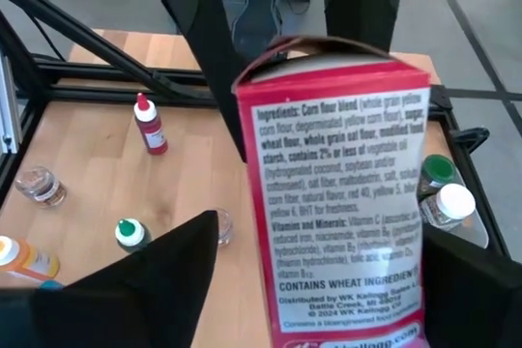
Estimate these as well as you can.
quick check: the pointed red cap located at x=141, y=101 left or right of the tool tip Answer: left
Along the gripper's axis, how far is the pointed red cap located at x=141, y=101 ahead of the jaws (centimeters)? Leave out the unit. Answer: 32.7
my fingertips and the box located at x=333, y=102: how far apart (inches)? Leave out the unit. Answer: 2.2
